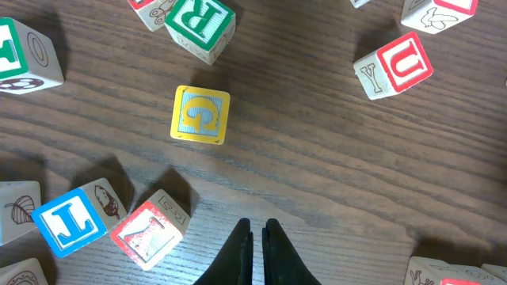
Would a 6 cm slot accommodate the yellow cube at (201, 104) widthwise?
Yes
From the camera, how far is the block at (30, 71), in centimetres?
It's roughly 13.6 cm from the lens.
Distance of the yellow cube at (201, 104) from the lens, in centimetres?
Depth: 14.4 cm.
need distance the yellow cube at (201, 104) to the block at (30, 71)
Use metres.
Close to 0.092 m.
